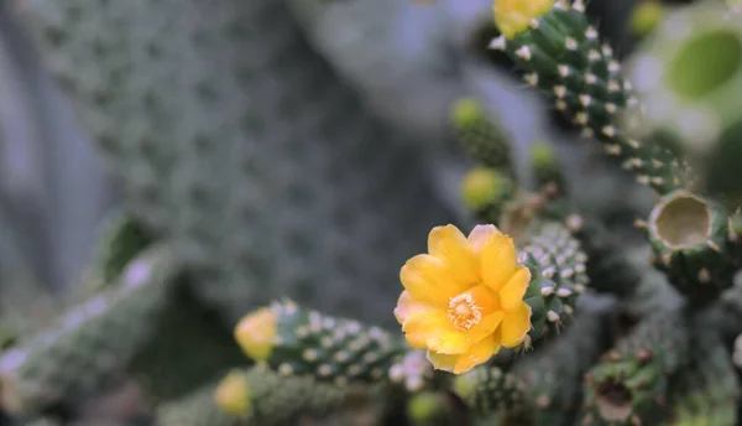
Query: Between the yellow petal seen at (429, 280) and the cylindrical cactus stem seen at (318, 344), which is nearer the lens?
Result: The yellow petal.
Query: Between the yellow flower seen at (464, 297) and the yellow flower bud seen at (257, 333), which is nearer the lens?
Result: The yellow flower.
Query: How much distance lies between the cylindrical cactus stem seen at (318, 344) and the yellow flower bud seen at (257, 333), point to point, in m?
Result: 0.018 meters.
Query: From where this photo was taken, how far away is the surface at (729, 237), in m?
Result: 0.292 meters.
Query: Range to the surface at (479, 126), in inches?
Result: 15.2 inches.
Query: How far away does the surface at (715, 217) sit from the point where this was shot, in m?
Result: 0.292 meters.
